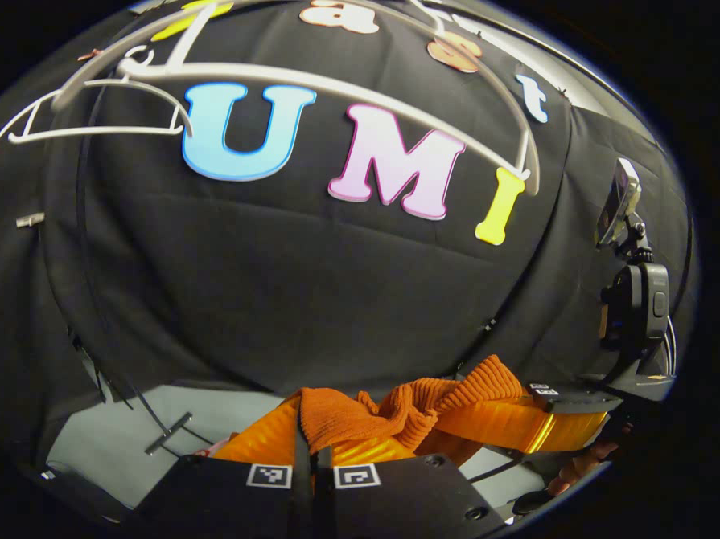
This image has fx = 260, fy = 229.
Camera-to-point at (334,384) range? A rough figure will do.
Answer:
Approximately 94 cm
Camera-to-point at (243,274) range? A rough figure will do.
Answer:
Approximately 66 cm
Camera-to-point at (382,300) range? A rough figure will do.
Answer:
Approximately 78 cm
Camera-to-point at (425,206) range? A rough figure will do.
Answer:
Approximately 67 cm
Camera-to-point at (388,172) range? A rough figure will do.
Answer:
Approximately 60 cm
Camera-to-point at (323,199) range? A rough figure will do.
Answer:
Approximately 62 cm
